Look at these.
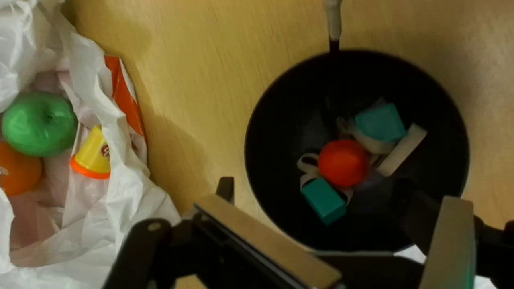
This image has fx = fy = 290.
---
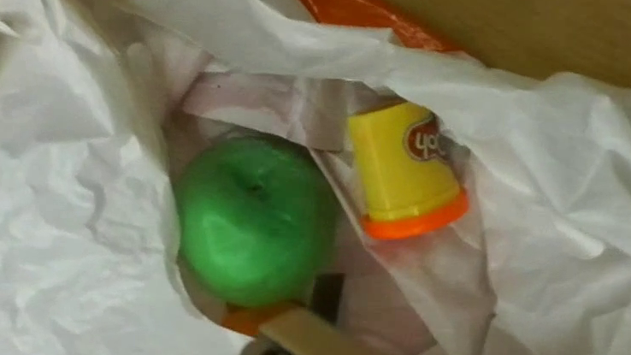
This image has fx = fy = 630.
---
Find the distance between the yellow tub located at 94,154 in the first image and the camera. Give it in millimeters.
348 millimeters from the camera.
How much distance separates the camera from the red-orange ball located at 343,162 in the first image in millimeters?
268 millimeters from the camera.
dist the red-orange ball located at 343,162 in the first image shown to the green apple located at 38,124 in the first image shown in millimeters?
I get 342 millimeters.
